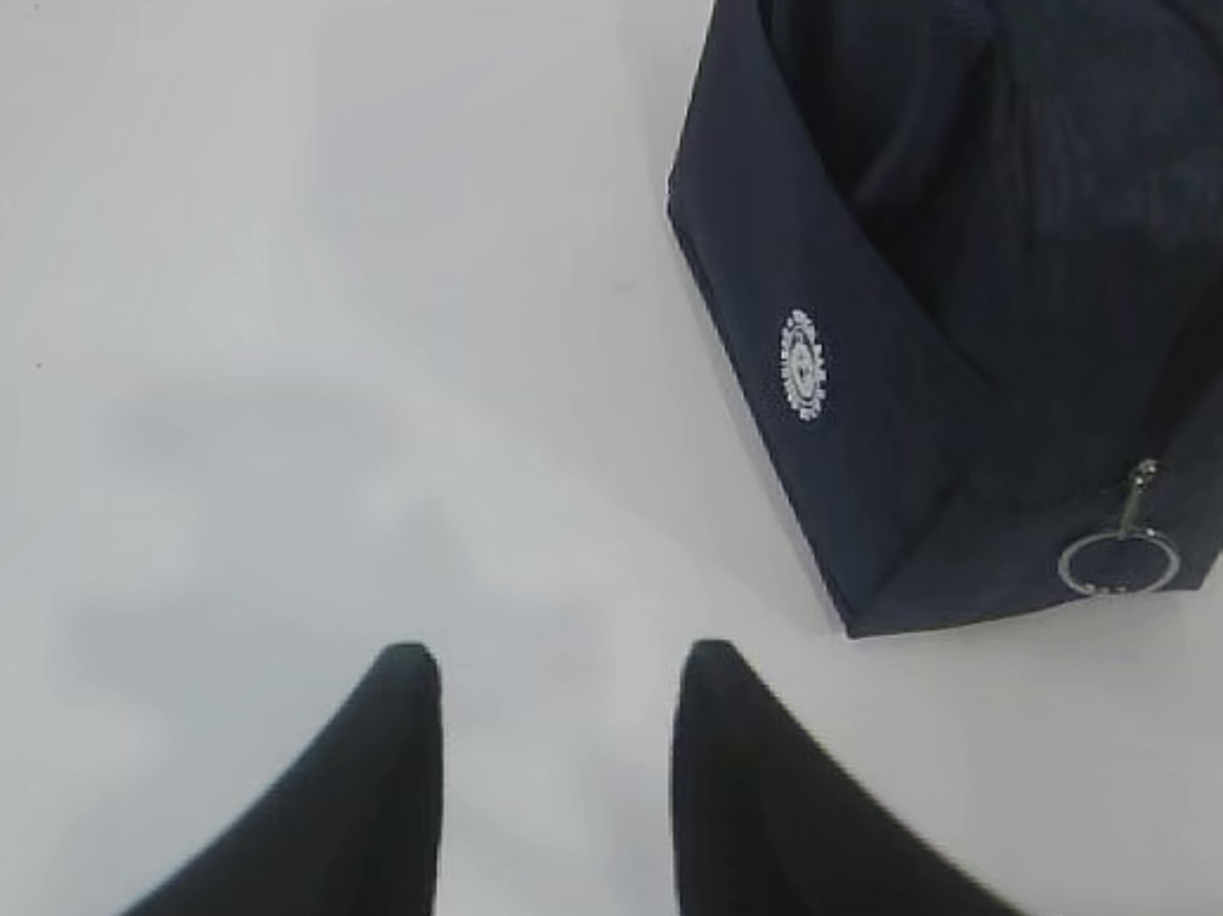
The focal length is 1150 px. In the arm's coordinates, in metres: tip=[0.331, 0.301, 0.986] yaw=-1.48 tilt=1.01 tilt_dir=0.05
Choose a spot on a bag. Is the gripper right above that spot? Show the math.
Bag: at (1006, 246)
Going straight down, the gripper lands: below the image
Error right in the image ~ 0.098 m
Error up in the image ~ 0.133 m
Image right, in the arm's axes = (cos(yaw), sin(yaw)) = (cos(-1.48), sin(-1.48)) = (0.091, -0.996)
Image up, in the arm's axes = (-sin(yaw), cos(yaw)) = (0.996, 0.091)
Move = error right * image right + error up * image up = 0.098 * (0.091, -0.996) + 0.133 * (0.996, 0.091) = (0.141, -0.086) m
New position = tip + move = (0.331, 0.301) + (0.141, -0.086) = (0.472, 0.215) m
Distance to move = sqrt(0.141**2 + (-0.086)**2) = 0.165 m
Lined up (within 0.02 m)? 0.165 >= 0.02, so no
